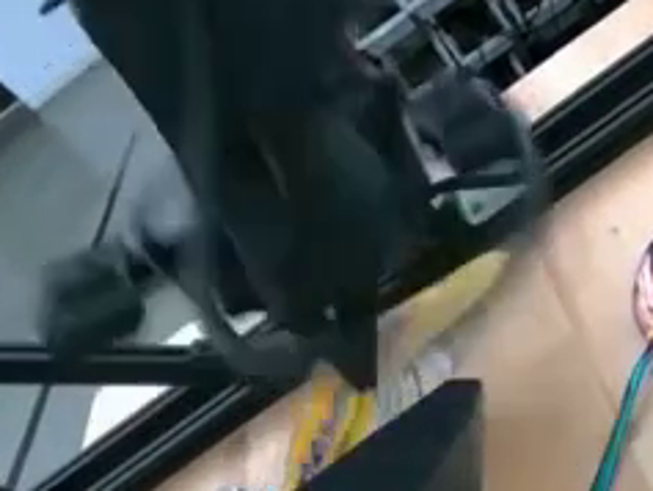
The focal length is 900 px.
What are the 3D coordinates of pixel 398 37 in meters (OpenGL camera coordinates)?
(0.181, 0.504, -2.180)

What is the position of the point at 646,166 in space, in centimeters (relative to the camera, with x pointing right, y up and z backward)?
(19.7, 4.9, -52.5)

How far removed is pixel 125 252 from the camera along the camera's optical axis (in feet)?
1.073

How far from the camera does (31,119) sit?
546.5 cm

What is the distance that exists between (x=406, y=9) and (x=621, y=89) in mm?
1620

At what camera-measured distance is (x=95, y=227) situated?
403.4 cm

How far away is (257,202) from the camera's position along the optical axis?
10.97 inches

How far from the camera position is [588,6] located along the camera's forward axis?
2133 millimetres

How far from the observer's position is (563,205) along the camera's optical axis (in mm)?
558

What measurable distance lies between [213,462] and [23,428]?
2704 mm

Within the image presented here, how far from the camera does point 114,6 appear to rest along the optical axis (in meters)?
0.221

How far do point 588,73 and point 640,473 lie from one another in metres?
0.357

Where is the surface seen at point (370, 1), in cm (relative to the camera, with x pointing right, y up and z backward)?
(11.4, 57.9, -215.3)

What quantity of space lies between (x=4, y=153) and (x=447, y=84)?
529.6cm

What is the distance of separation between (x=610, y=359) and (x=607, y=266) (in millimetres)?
72

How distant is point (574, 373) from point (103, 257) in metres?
0.243

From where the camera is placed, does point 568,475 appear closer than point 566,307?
Yes

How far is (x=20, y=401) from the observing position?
10.932 ft

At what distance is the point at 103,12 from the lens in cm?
22.3
